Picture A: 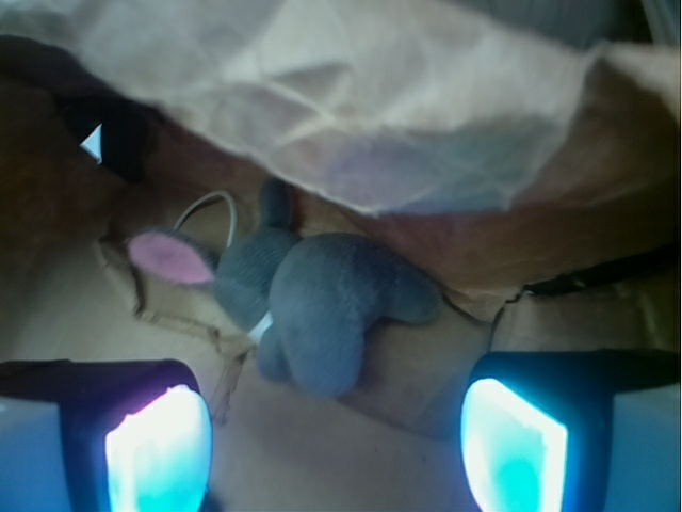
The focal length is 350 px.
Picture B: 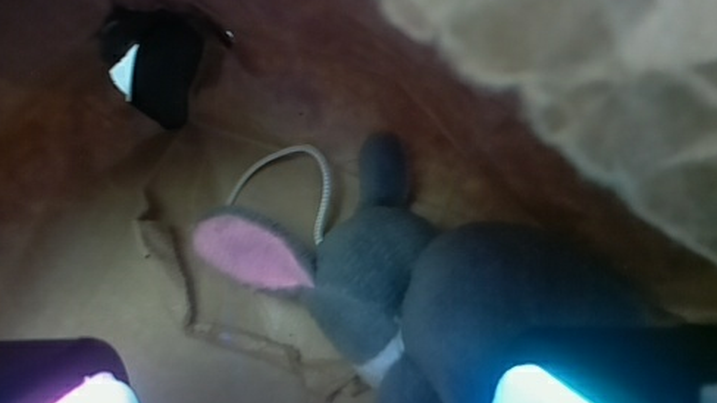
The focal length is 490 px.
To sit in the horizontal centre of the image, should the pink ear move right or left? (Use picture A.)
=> right
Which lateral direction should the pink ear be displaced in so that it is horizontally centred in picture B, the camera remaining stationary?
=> right
